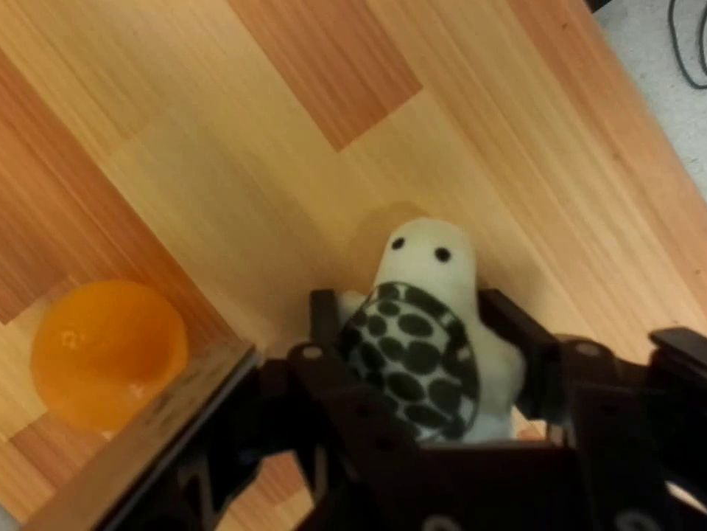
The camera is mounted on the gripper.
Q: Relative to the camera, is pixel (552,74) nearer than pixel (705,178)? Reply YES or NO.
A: YES.
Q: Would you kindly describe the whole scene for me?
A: A black gripper is positioned around a white toy turtle with a dark spotted shell, above a wood-patterned surface. A round orange object sits to the left, partly hidden behind part of the gripper. A bit of grey floor with a dark cable shows in the top right corner.
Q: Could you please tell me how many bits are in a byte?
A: Eight bits.
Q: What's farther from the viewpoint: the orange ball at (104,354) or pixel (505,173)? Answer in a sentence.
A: Of the orange ball at (104,354) and pixel (505,173), the more remote from the camera is pixel (505,173).
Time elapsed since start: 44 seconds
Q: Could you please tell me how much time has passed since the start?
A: 44 seconds have passed since the start.
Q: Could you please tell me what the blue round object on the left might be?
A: It's orange, and looks like a ball.
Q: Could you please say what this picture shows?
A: It shows a spotted toy turtle between the black fingers of a gripper, with an orange ball nearby on a wood-patterned surface.
